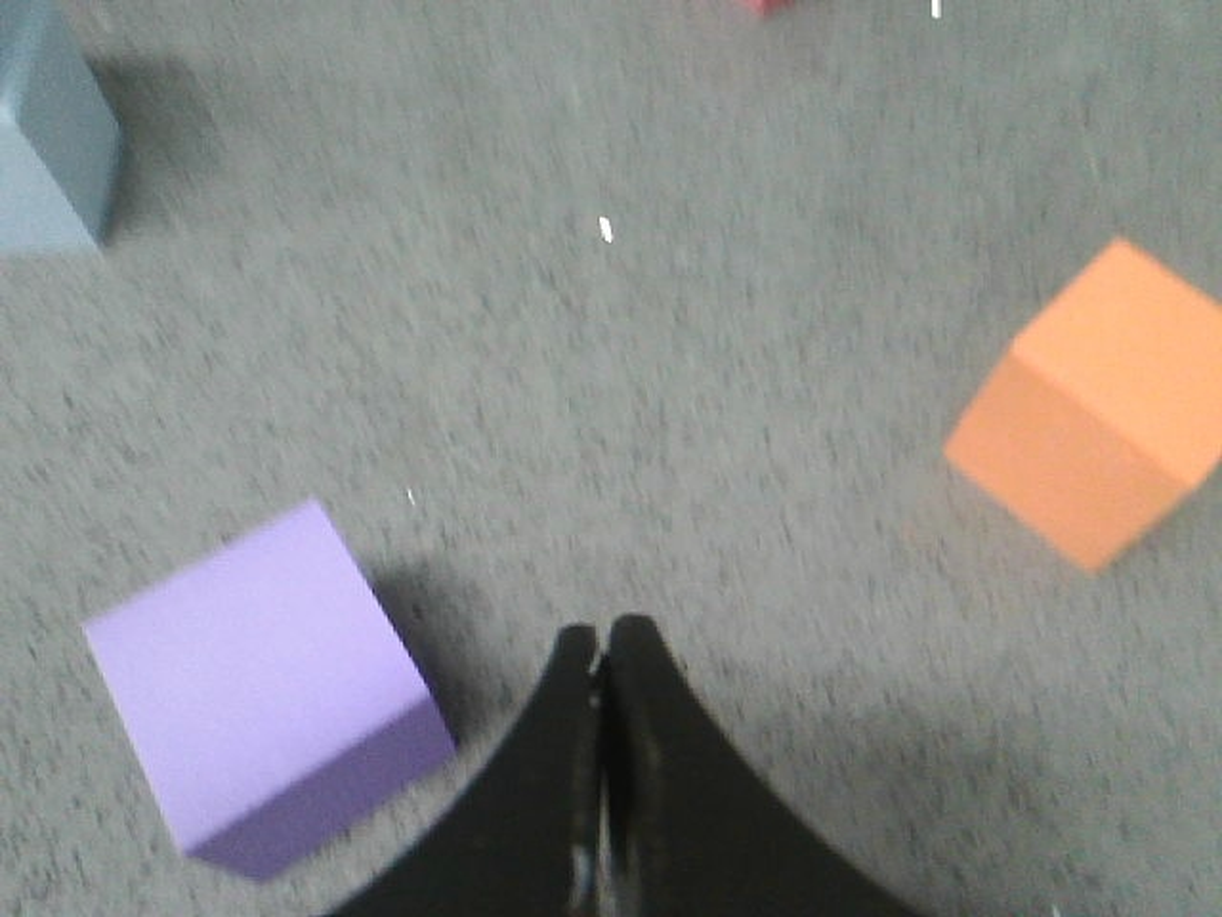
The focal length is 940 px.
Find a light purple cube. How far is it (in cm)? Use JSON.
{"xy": [258, 679], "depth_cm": 22.1}
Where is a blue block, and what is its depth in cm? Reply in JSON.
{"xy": [46, 136], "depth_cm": 32.4}
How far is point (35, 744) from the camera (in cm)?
26.9
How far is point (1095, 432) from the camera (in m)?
0.268
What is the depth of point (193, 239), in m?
0.360
